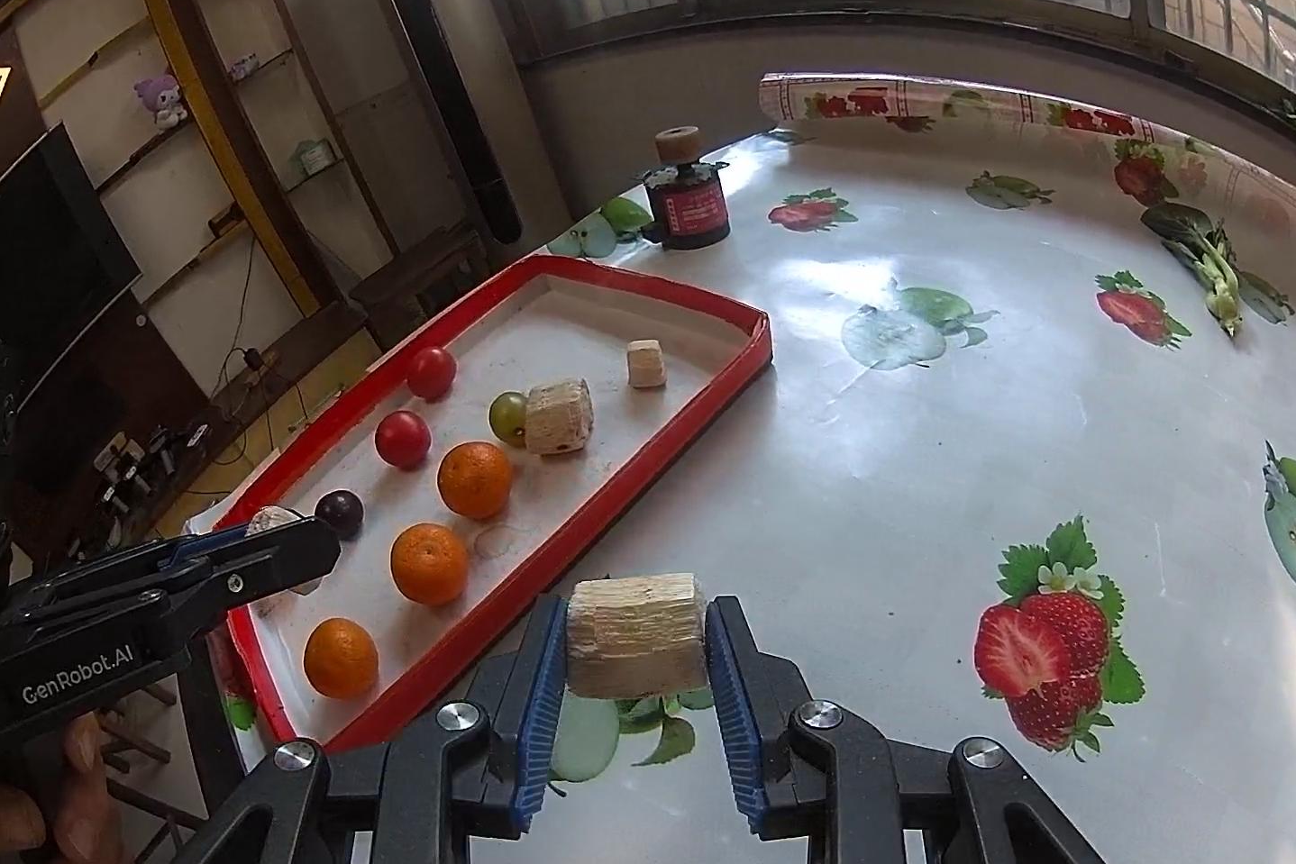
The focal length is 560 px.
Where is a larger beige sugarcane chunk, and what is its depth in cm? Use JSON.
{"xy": [636, 634], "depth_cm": 11.5}
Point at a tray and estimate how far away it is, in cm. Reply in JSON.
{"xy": [552, 317], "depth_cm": 36.7}
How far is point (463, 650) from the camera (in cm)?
19.4
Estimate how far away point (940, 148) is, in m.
0.429
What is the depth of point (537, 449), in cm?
26.2
